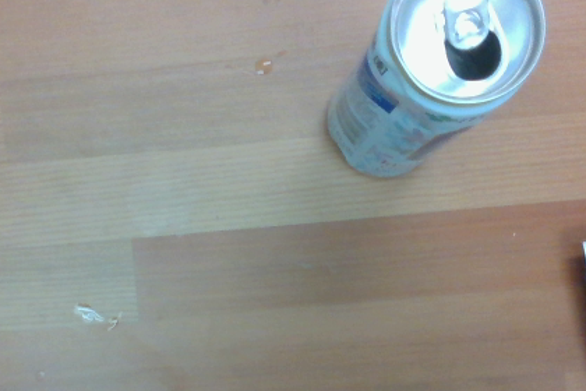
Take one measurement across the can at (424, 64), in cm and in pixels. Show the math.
Physical size ~ 5.9 cm
Edges: (375, 36), (497, 107)
Apparent size = sqrt((497 - 375)**2 + (107 - 36)**2) = 141 px
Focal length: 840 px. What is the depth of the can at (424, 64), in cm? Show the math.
Distance = focal length * physical size / apparent size = 840 * 5.9 / 141 = 35.1 cm
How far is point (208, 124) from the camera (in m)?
0.502
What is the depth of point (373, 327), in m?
0.499
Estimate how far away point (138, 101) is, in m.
0.503
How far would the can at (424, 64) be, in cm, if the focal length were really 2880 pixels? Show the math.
Distance = focal length * physical size / apparent size = 2880 * 5.9 / 141 = 120.5 cm
